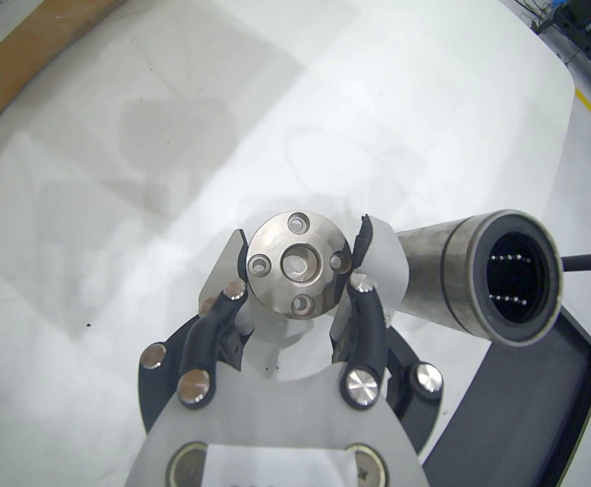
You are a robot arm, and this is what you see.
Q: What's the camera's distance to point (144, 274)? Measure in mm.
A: Approx. 122 mm
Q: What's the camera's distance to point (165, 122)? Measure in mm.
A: Approx. 133 mm
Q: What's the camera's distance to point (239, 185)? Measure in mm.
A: Approx. 134 mm
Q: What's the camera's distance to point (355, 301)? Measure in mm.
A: Approx. 77 mm
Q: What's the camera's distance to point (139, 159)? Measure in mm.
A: Approx. 129 mm
